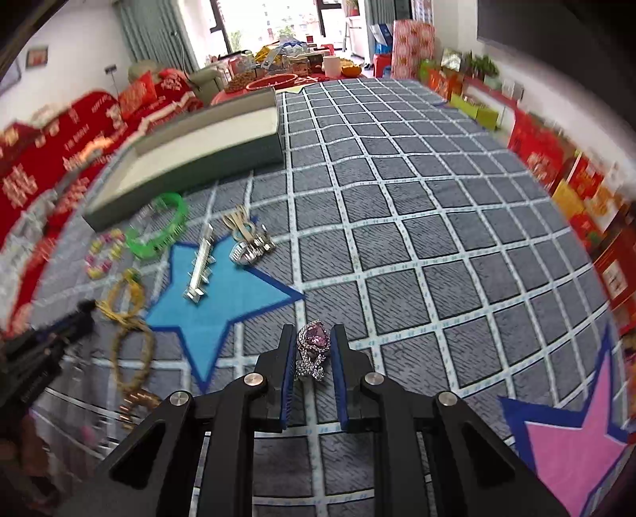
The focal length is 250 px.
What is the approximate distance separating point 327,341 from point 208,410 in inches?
3.05

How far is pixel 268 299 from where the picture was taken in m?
0.15

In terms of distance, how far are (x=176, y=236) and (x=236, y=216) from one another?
0.204 feet

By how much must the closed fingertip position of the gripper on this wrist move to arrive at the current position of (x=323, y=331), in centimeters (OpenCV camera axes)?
(0.6, -0.4, 0.4)

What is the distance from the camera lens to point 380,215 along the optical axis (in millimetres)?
177

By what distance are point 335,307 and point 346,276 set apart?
0.02m

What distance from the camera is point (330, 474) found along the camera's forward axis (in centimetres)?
9.2

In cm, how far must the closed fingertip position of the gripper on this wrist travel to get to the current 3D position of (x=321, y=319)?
1.5

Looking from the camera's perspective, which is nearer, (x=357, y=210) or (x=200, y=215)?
(x=357, y=210)

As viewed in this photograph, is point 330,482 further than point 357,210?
No

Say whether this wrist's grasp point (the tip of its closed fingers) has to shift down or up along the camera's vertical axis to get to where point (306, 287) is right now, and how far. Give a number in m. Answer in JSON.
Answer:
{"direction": "up", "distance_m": 0.027}

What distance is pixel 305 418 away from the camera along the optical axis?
111mm

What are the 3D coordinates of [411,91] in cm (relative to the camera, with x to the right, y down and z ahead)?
(18.6, -33.4, 33.4)

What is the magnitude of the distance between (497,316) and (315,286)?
0.400 ft

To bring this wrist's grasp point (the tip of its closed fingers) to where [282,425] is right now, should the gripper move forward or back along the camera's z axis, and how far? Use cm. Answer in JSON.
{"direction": "back", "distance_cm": 6.7}

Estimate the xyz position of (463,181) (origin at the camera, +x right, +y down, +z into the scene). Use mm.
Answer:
(143, -85, 187)

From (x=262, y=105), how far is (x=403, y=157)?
26.7 centimetres

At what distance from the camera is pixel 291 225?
7.19 inches

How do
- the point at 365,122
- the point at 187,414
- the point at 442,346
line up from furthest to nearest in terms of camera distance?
1. the point at 365,122
2. the point at 442,346
3. the point at 187,414

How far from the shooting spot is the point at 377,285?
146mm

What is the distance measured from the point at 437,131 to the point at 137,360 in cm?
39.2

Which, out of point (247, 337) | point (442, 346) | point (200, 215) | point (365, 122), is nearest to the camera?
point (442, 346)

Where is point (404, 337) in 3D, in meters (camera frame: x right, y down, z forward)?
(0.052, 0.037, 0.127)

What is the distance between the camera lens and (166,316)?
0.16 metres

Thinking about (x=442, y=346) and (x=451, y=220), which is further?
(x=451, y=220)

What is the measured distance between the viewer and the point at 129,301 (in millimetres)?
169

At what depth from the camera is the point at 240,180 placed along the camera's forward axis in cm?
22.7
